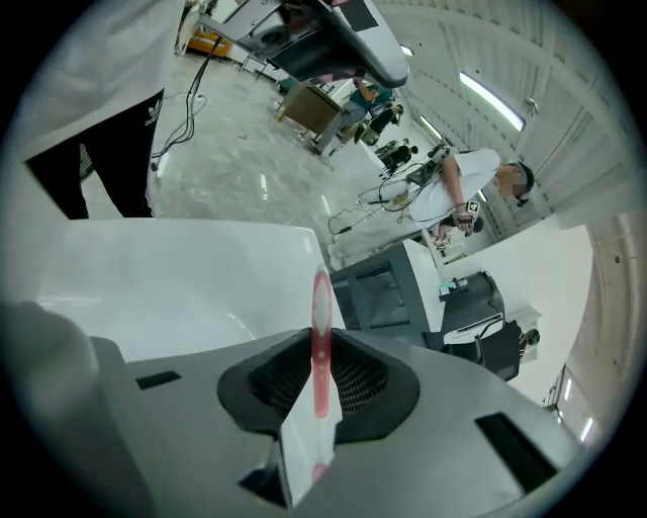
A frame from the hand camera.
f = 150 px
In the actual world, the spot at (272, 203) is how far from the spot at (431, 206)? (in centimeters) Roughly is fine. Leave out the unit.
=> 115
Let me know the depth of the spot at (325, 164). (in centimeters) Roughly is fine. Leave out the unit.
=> 222
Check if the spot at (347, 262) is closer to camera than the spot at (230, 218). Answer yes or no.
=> No.
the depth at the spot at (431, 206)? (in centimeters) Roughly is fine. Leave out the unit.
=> 77
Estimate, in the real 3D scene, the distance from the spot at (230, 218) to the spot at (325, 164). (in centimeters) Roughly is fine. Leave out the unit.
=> 190
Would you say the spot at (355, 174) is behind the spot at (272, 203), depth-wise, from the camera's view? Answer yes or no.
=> Yes.
